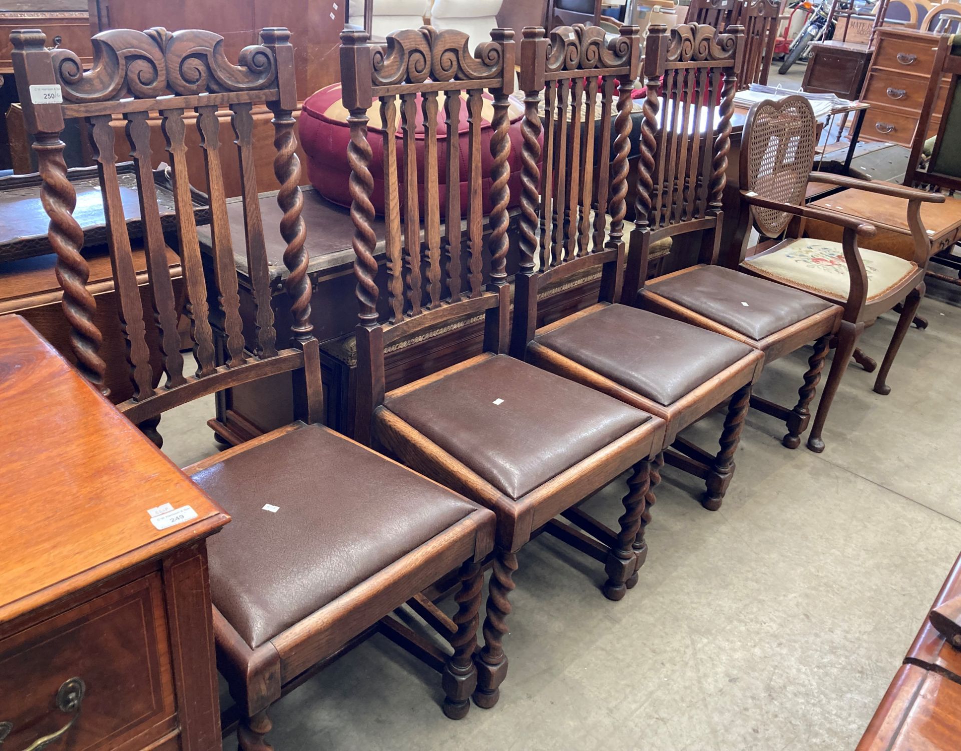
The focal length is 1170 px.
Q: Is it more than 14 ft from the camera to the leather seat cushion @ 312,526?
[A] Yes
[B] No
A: B
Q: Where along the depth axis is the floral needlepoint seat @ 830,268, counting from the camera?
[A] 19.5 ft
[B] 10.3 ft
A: B
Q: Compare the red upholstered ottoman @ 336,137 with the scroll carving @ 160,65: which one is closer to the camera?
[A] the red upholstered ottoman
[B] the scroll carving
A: B
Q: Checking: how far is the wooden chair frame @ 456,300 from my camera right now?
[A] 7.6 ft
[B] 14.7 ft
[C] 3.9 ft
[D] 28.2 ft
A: A
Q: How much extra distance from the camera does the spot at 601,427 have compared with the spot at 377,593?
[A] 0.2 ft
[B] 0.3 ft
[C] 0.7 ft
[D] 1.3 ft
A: D
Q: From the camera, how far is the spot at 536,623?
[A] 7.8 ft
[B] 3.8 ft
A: A
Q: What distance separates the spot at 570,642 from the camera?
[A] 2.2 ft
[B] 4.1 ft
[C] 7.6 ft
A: C
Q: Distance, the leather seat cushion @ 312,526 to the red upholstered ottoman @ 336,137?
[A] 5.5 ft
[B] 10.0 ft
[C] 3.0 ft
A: C
